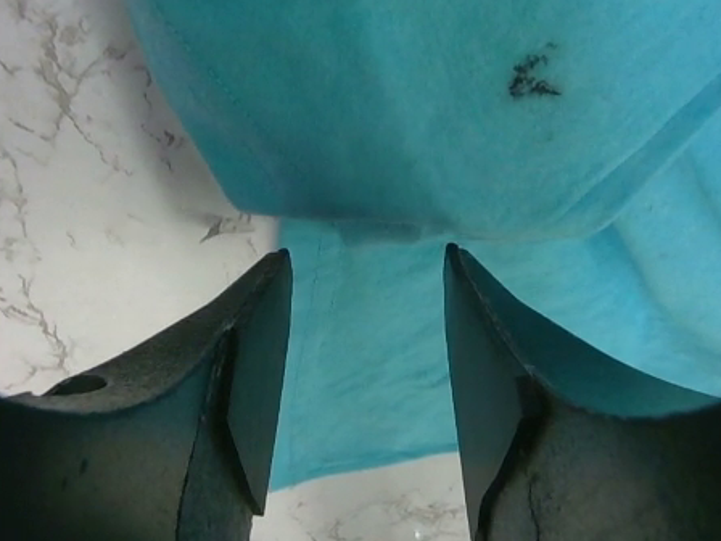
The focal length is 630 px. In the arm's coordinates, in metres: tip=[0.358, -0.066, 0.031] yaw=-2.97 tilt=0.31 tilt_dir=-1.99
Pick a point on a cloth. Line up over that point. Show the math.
Cloth: at (560, 37)
Going straight down, the gripper lands at: (354, 222)
Error right in the image ≈ 0.037 m
Error up in the image ≈ 0.056 m
Image right, in the arm's axes = (cos(yaw), sin(yaw)) = (cos(-2.97), sin(-2.97)) = (-0.985, -0.171)
Image up, in the arm's axes = (-sin(yaw), cos(yaw)) = (0.171, -0.985)
Move = error right × image right + error up × image up = 0.037 × (-0.985, -0.171) + 0.056 × (0.171, -0.985) = (-0.027, -0.061) m
Goal = tip + move = (0.358, -0.066) + (-0.027, -0.061) = (0.331, -0.127) m
Length of the move = √((-0.027)² + (-0.061)²) = 0.067 m
Already lined up (within 0.02 m)? 0.067 ≥ 0.02, so no
